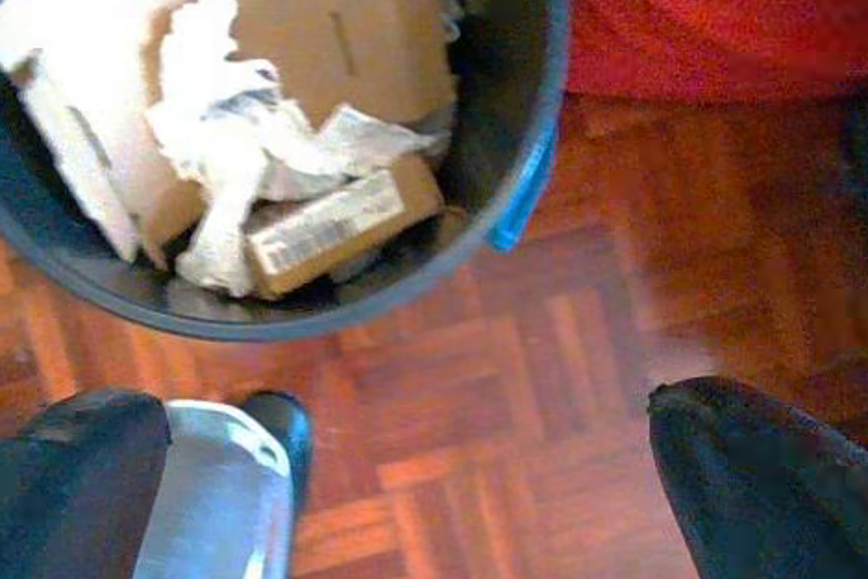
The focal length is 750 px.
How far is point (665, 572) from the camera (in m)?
0.670
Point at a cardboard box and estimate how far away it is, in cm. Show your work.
Position in the image: (297, 246)
Endpoints: (250, 262), (437, 188)
Size in the image = sqrt((437 - 250)^2 + (262 - 188)^2) = 201 px
Physical size: about 12.7 cm
Distance = focal length * physical size / size in the image = 750 * 12.7 / 201 = 47.4 cm
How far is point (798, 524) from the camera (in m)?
0.071
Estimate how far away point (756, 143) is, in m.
0.643
